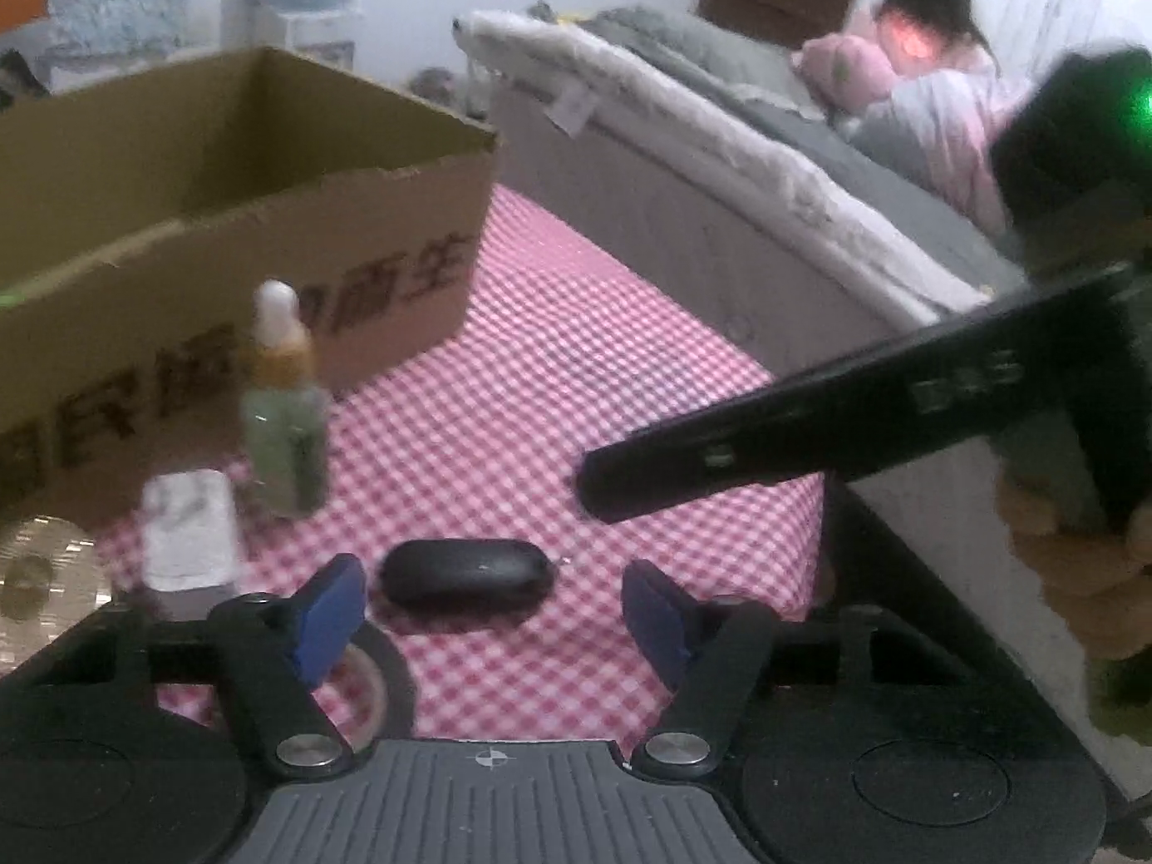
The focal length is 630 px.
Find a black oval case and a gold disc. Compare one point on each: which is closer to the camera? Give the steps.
Black oval case: pixel (464, 573), depth ≈ 21.3 cm
Gold disc: pixel (32, 591), depth ≈ 14.4 cm
Comparison: 14.4 < 21.3
Answer: gold disc
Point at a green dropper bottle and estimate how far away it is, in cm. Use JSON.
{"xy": [285, 407], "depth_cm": 19.4}
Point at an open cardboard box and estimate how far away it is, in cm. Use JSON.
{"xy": [177, 340], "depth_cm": 18.6}
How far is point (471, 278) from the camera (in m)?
0.298
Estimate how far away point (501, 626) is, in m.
0.216
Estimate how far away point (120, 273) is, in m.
0.153
